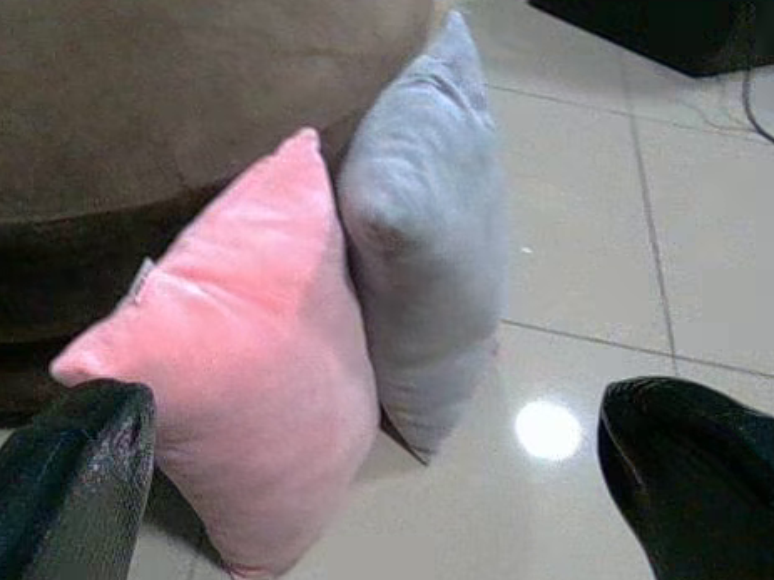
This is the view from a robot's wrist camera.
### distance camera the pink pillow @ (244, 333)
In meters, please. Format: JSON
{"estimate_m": 0.487}

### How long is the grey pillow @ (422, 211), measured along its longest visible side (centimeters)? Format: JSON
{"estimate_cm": 38.2}

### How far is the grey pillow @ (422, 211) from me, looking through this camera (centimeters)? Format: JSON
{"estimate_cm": 51.8}

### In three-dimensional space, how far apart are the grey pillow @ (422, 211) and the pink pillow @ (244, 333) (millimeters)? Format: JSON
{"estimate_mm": 164}

